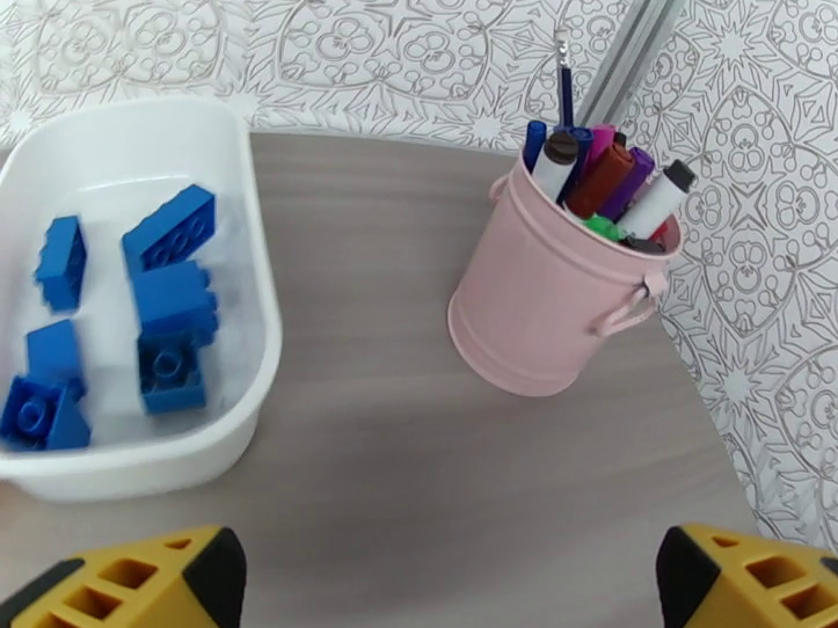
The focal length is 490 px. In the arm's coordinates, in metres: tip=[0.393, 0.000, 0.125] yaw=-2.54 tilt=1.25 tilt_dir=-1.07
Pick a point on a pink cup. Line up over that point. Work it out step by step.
Pink cup: at (546, 300)
Where the gripper would land: (387, 625)
Offset right in the picture ≈ 0.054 m
Offset up in the picture ≈ 0.137 m
Picture right, in the arm's axes = (cos(yaw), sin(yaw)) = (cos(-2.54), sin(-2.54)) = (-0.824, -0.566)
Picture up, in the arm's axes = (-sin(yaw), cos(yaw)) = (0.566, -0.824)
Move = offset right × picture right + offset up × picture up = 0.054 × (-0.824, -0.566) + 0.137 × (0.566, -0.824) = (0.033, -0.143) m
New position = tip + move = (0.393, 0.000) + (0.033, -0.143) = (0.426, -0.143) m
Distance to move = √(0.033² + (-0.143)²) = 0.147 m
Lined up already (within 0.02 m)? 0.147 ≥ 0.02, so no
